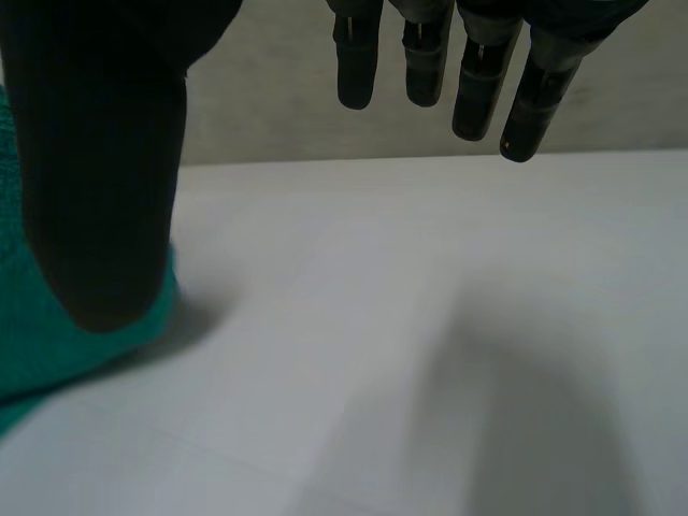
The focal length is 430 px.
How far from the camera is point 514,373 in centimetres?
24.8

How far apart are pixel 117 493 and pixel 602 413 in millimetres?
253

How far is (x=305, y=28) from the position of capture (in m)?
0.642

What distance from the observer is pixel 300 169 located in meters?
0.707

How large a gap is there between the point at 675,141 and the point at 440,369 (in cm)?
47.4

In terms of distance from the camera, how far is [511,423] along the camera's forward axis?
0.219 meters

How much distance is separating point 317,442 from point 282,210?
14.28 inches

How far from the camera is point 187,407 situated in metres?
0.264

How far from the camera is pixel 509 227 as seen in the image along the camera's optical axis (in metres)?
0.404

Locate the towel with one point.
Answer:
(43, 344)

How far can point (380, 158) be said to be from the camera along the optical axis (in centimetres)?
68.8

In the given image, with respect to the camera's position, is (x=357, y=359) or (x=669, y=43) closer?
(x=357, y=359)

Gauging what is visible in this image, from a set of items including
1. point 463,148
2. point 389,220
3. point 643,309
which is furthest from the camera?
point 463,148

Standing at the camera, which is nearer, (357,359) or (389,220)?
(357,359)

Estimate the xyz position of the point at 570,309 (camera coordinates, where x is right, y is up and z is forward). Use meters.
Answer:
(0.158, -0.037, 0.289)

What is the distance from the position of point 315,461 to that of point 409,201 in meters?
0.343

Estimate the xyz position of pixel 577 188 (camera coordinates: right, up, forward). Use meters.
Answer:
(0.259, 0.072, 0.458)

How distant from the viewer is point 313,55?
65.7 cm
